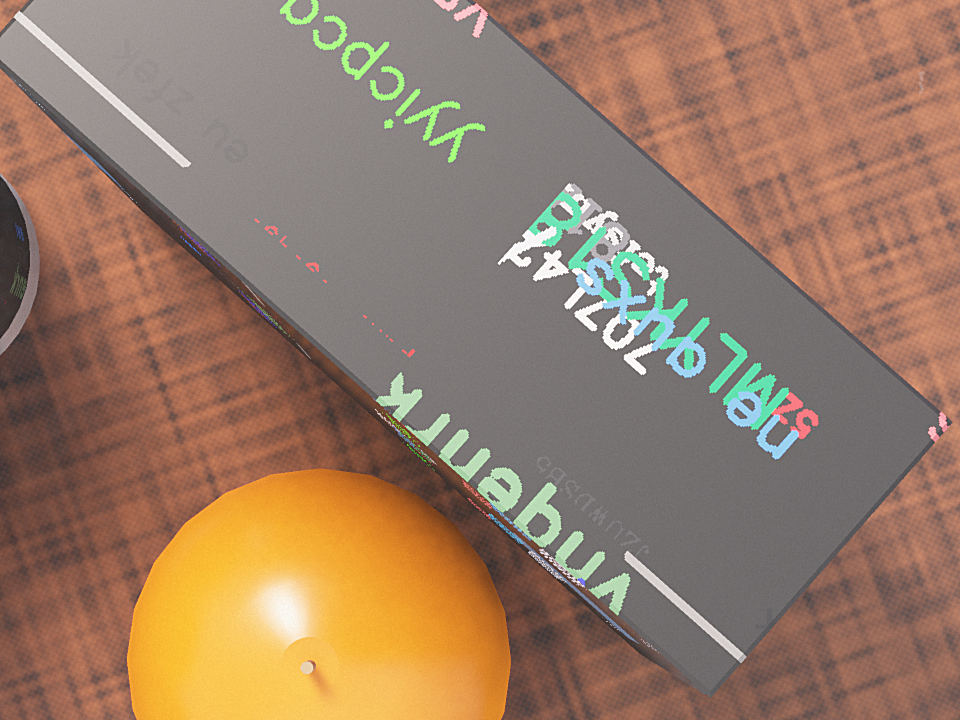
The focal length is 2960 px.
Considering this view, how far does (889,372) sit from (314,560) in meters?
0.18

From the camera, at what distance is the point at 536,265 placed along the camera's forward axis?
466 mm

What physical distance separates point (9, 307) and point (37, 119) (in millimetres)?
53

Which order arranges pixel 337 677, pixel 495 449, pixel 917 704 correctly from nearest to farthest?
pixel 495 449
pixel 337 677
pixel 917 704

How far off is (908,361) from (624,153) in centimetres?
22.8

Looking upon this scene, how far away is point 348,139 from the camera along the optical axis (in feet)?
1.53

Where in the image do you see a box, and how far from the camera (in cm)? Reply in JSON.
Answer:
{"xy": [500, 292], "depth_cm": 46.6}

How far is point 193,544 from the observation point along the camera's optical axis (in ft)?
2.03

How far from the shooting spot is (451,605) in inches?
24.13

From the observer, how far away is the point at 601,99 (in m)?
0.68

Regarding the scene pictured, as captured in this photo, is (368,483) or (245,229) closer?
(245,229)

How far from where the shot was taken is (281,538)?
2.000ft

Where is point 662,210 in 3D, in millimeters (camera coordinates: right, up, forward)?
(29, 24, 467)

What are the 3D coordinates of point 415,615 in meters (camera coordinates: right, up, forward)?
(-0.013, -0.052, 0.607)

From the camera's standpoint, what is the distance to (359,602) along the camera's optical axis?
1.980 feet

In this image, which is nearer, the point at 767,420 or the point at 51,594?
the point at 767,420

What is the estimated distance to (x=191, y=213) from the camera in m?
0.47

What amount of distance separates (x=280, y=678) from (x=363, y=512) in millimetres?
40
